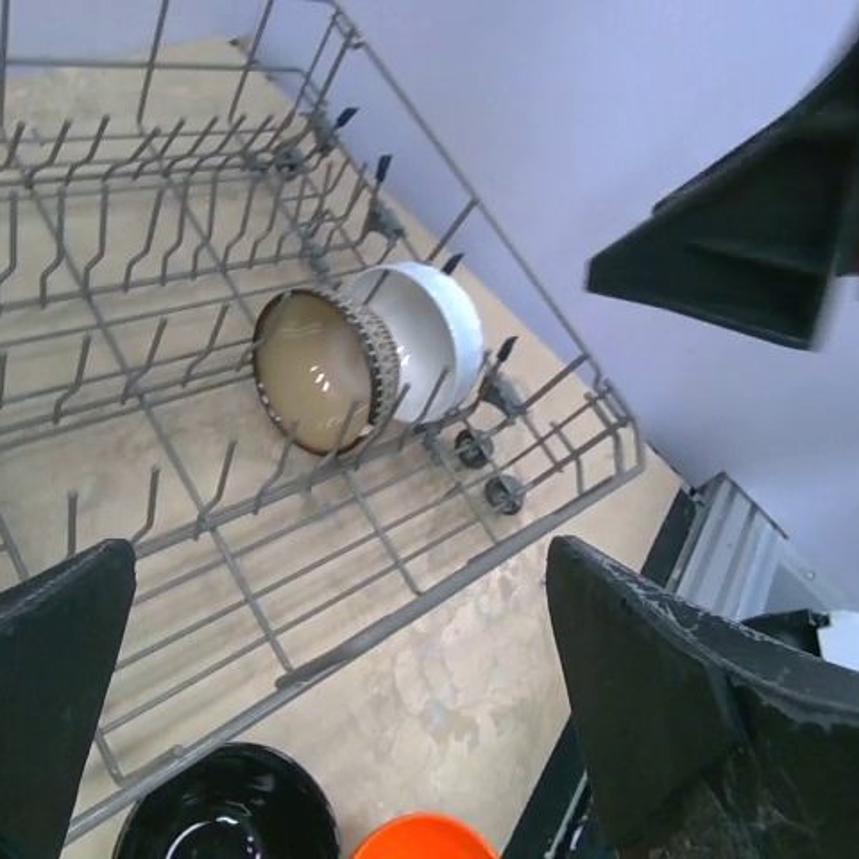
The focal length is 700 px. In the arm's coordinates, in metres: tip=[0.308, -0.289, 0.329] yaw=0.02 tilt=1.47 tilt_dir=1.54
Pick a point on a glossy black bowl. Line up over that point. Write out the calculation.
Glossy black bowl: pixel (244, 804)
Going straight down, the gripper lands at: (125, 780)
Error right in the image ≈ 0.063 m
Error up in the image ≈ -0.009 m
Image right, in the arm's axes = (cos(yaw), sin(yaw)) = (cos(0.02), sin(0.02)) = (1.000, 0.020)
Image up, in the arm's axes = (-sin(yaw), cos(yaw)) = (-0.020, 1.000)
Move = error right × image right + error up × image up = 0.063 × (1.000, 0.020) + (-0.009) × (-0.020, 1.000) = (0.063, -0.008) m
New position = tip + move = (0.308, -0.289) + (0.063, -0.008) = (0.371, -0.297) m
Length of the move = √(0.063² + (-0.008)²) = 0.064 m
Lined up before moving (within 0.02 m)? 0.064 ≥ 0.02, so no
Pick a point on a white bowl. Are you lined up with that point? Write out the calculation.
White bowl: pixel (423, 305)
Going straight down, the gripper lands at: (125, 780)
Error right in the image ≈ 0.121 m
Error up in the image ≈ 0.284 m
Image right, in the arm's axes = (cos(yaw), sin(yaw)) = (cos(0.02), sin(0.02)) = (1.000, 0.020)
Image up, in the arm's axes = (-sin(yaw), cos(yaw)) = (-0.020, 1.000)
Move = error right × image right + error up × image up = 0.121 × (1.000, 0.020) + 0.284 × (-0.020, 1.000) = (0.115, 0.286) m
New position = tip + move = (0.308, -0.289) + (0.115, 0.286) = (0.423, -0.003) m
Length of the move = √(0.115² + 0.286²) = 0.308 m
Lined up (within 0.02 m)? 0.308 ≥ 0.02, so no
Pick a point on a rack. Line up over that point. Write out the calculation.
Rack: pixel (33, 294)
Going straight down, the gripper lands at: (125, 780)
Error right in the image ≈ -0.127 m
Error up in the image ≈ 0.305 m
Image right, in the arm's axes = (cos(yaw), sin(yaw)) = (cos(0.02), sin(0.02)) = (1.000, 0.020)
Image up, in the arm's axes = (-sin(yaw), cos(yaw)) = (-0.020, 1.000)
Move = error right × image right + error up × image up = -0.127 × (1.000, 0.020) + 0.305 × (-0.020, 1.000) = (-0.133, 0.302) m
New position = tip + move = (0.308, -0.289) + (-0.133, 0.302) = (0.175, 0.013) m
Length of the move = √((-0.133)² + 0.302²) = 0.330 m
Lined up before moving (within 0.02 m)? 0.330 ≥ 0.02, so no
